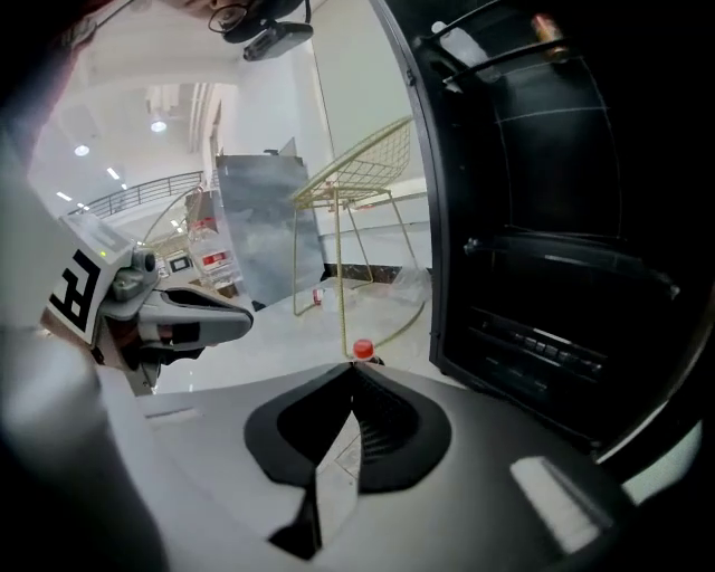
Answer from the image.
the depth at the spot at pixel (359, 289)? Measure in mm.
Close to 853 millimeters.
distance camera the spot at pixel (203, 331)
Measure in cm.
Roughly 11.7 centimeters from the viewpoint.
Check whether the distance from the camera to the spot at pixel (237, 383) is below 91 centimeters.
Yes.
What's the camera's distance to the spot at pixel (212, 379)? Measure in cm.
It's 39.2 centimeters away.
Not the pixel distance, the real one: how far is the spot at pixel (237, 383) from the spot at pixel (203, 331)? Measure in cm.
My estimate is 40.7 centimeters.
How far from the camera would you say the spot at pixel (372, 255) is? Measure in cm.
85.8 centimeters, roughly.
